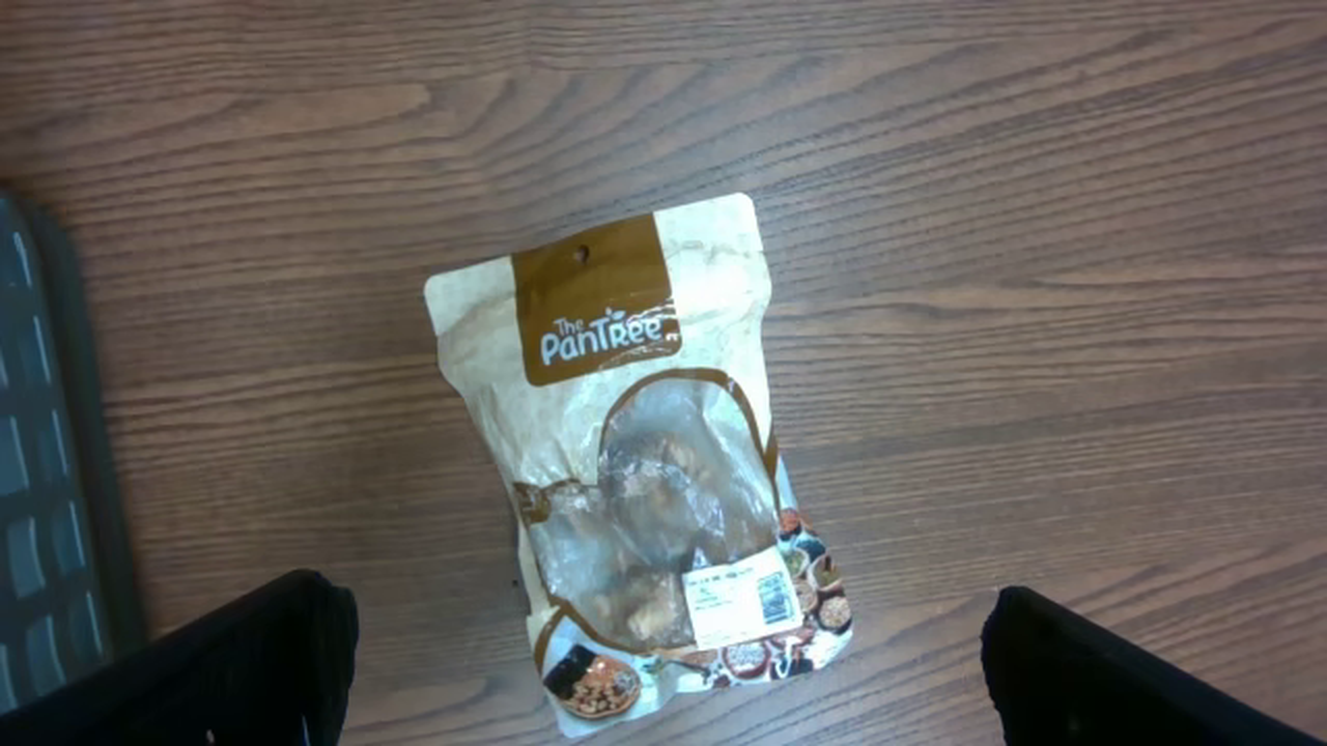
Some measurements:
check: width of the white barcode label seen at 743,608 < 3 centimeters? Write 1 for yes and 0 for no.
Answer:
0
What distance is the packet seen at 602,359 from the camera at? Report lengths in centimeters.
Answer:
Roughly 29.1 centimeters.
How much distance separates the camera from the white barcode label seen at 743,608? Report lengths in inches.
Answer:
The camera is 11.9 inches from the white barcode label seen at 743,608.
